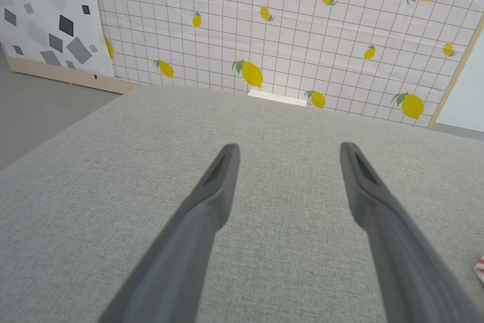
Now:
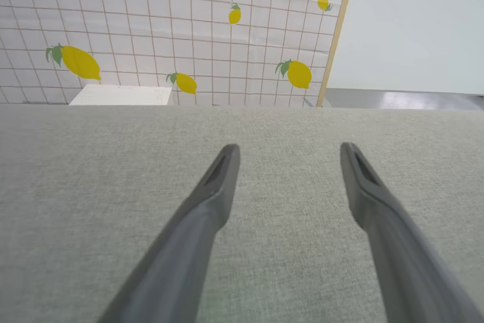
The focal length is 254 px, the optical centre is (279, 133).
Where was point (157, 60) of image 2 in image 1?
[303, 79]
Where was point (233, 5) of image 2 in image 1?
[370, 45]
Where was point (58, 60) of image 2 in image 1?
[238, 70]
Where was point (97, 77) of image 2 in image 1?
[258, 86]
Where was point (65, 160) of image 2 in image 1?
[321, 130]
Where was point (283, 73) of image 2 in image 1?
[398, 103]
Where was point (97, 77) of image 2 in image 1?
[259, 85]
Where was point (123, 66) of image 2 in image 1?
[278, 81]
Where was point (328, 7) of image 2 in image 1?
[452, 53]
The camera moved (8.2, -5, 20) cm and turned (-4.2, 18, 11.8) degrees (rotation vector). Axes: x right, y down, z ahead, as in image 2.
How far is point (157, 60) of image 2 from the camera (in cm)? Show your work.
Same point in image 1: (303, 79)
Lens distortion: small
Without the rotation = (303, 79) rotated by (4.2, -18, -11.8) degrees = (208, 62)
Shift in x = 208 − 157 = 51 px
Pixels from centre = 208 − 279 = -71 px
Depth = (focal length × move right − pixels from centre × move ahead) ÷ shift = (254 × 8.2 − (-71) × 20) ÷ 51 = (2082.8 − (-1420)) ÷ 51 = 3502.8 ÷ 51 = 68.7 cm
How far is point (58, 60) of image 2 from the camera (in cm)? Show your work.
Same point in image 1: (238, 70)
Lens distortion: too large to triangulate
Depth ≈ 63.1 cm
